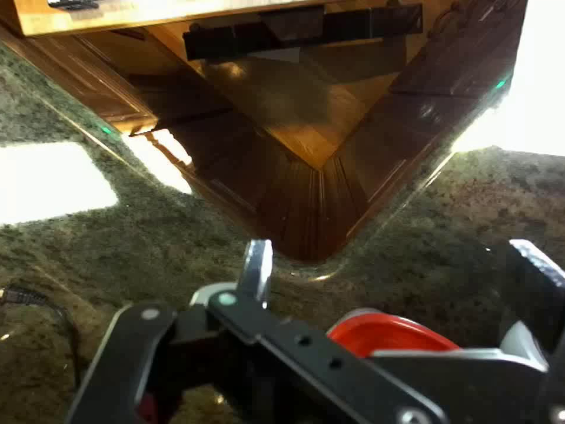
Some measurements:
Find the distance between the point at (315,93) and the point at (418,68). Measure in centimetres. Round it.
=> 37
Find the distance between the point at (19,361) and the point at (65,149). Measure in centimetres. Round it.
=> 25
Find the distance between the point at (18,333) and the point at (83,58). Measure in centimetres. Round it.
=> 36
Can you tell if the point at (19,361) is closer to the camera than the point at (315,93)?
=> yes
